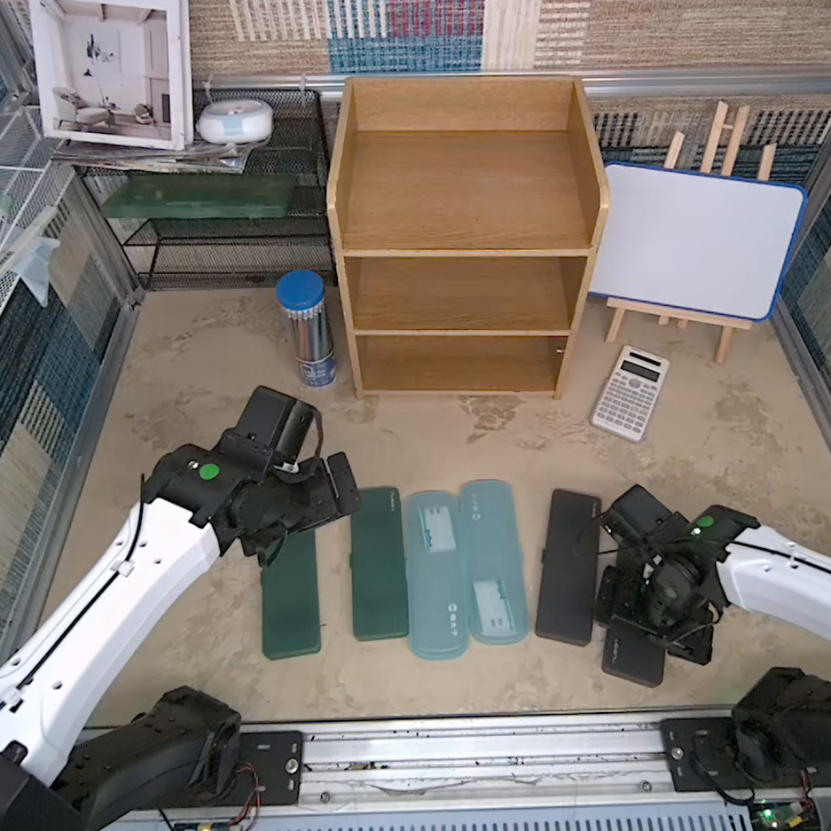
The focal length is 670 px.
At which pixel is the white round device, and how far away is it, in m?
(221, 121), 0.878 m
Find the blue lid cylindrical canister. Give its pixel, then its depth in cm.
(301, 293), 93.8 cm
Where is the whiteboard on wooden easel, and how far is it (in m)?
(712, 246), 1.011 m
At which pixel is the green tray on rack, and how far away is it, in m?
(142, 196), 1.008 m
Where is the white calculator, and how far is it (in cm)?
(628, 403), 104.2 cm
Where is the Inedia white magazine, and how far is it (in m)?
(113, 11), 0.793 m
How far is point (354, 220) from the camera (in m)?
0.858
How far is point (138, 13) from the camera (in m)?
0.794
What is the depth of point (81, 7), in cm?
78.6
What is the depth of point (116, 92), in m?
0.825
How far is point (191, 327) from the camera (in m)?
1.171
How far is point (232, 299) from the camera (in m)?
1.212
